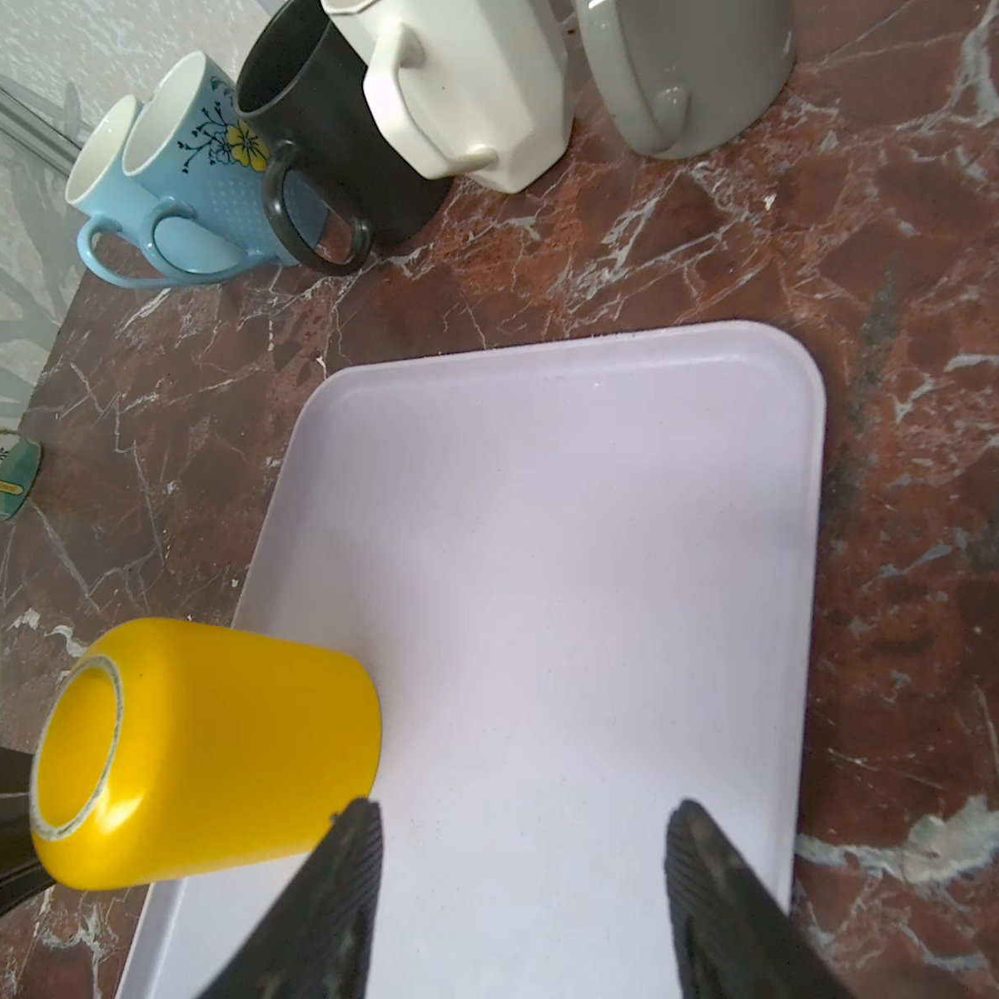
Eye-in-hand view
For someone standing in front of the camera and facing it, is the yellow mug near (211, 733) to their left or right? right
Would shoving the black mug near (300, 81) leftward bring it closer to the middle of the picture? no
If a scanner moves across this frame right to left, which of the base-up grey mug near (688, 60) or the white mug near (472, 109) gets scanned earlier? the base-up grey mug
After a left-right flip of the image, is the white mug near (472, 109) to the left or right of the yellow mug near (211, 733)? left
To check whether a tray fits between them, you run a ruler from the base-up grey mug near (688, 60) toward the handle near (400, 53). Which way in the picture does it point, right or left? left
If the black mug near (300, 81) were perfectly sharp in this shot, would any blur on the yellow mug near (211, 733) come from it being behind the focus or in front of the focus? in front of the focus
